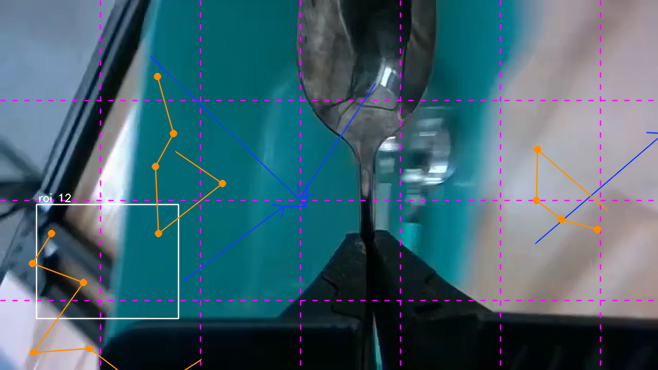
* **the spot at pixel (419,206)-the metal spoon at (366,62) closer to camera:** the metal spoon at (366,62)
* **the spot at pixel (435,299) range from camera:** 6 cm
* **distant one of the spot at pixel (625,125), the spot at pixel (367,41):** the spot at pixel (625,125)
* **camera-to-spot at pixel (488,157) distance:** 25 cm
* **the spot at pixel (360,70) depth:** 10 cm
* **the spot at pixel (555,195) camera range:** 23 cm
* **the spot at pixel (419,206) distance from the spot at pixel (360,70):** 18 cm
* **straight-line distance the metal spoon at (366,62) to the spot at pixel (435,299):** 7 cm
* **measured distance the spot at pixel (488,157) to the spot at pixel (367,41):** 18 cm
